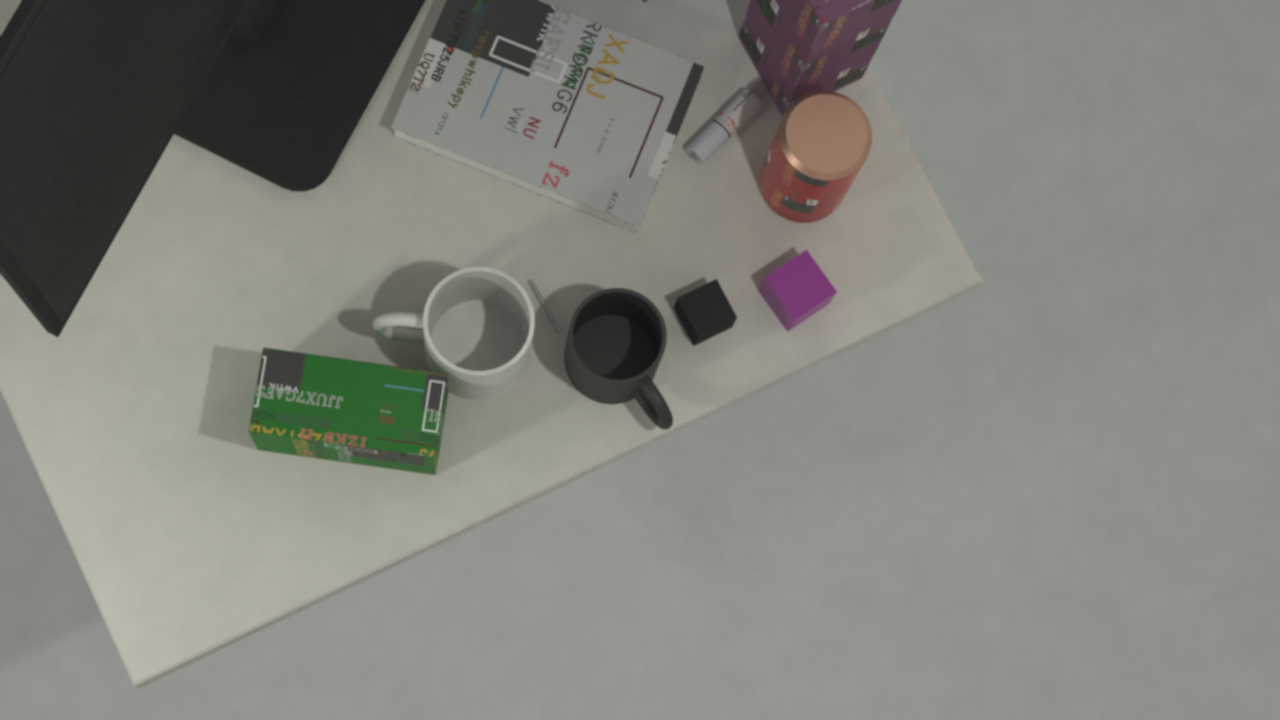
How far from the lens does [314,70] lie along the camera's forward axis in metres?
1.723

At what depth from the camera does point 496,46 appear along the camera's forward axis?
1.725m

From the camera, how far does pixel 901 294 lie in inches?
68.16

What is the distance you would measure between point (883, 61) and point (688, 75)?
884 millimetres

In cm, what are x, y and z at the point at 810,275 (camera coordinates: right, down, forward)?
(12.5, -6.2, 168.9)

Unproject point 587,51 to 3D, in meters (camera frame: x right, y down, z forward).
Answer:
(-0.039, -0.231, 1.729)

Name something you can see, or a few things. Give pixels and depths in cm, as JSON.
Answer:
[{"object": "battery", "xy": [723, 126], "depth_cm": 172.9}, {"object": "mug", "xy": [471, 331], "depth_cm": 169.7}]

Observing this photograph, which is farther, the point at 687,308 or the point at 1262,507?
the point at 1262,507

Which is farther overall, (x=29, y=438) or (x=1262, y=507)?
(x=1262, y=507)

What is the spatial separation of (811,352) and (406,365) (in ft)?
0.984

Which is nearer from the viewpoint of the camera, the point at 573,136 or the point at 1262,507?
the point at 573,136

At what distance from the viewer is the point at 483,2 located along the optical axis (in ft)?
5.679

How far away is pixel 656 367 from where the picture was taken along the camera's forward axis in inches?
64.49

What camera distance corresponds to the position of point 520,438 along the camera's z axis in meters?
1.687

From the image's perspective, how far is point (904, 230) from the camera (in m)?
1.742

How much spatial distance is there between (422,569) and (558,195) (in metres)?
0.802

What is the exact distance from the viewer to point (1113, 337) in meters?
2.528

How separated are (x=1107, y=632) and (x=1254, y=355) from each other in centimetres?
35.2
